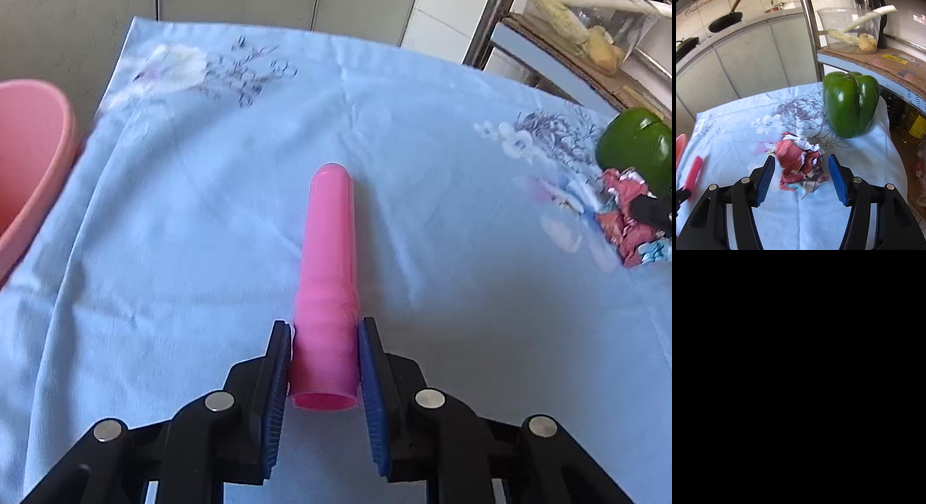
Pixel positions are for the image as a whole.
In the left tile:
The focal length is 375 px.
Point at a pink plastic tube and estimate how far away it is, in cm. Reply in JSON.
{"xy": [328, 262], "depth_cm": 13.4}
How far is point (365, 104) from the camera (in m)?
0.250
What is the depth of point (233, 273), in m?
0.153
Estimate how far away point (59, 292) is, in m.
0.123
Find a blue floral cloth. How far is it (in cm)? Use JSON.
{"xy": [207, 201], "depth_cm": 17.3}
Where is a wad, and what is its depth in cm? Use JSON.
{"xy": [624, 214], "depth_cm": 20.4}
